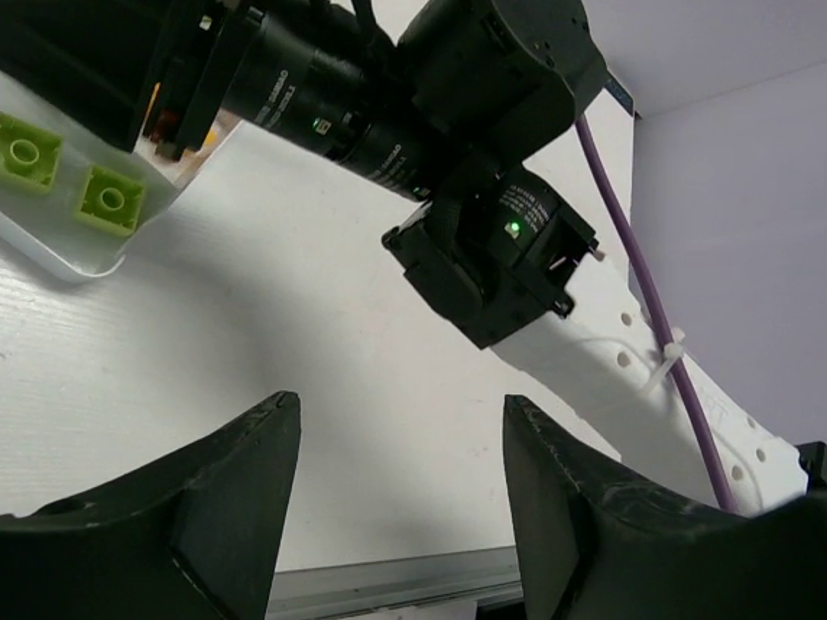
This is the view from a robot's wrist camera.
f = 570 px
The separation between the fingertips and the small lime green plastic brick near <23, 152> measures 290 millimeters.
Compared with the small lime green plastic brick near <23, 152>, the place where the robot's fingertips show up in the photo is lower.
